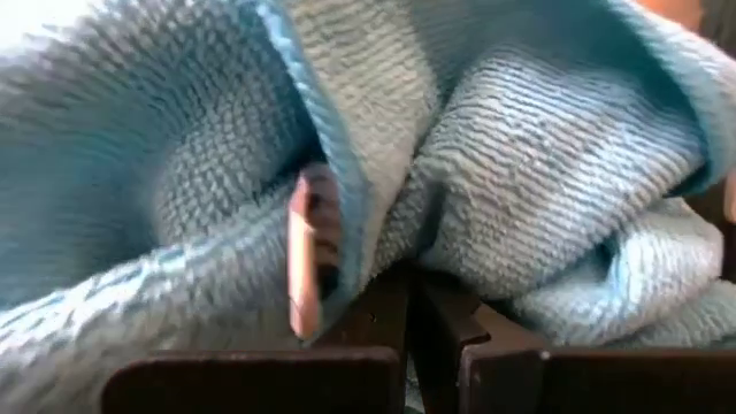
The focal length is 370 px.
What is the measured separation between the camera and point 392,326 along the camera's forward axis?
0.065 meters

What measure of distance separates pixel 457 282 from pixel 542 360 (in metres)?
0.049

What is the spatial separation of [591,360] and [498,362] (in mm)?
15

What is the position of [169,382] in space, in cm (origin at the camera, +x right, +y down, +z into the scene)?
(-1.9, 1.6, 3.4)

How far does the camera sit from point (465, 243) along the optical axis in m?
0.088

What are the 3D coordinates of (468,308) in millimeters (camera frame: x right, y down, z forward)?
(18, 19, 71)

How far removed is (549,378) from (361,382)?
18 millimetres

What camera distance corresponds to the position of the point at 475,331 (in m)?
0.063

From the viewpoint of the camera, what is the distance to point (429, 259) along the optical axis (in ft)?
0.303

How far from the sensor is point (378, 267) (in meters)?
0.092

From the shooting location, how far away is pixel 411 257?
9.4cm

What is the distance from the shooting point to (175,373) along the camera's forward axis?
0.110 feet

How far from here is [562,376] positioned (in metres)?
0.034

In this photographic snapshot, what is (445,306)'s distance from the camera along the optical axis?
0.072 meters

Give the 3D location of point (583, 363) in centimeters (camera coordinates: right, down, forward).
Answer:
(1.9, 1.4, 3.4)
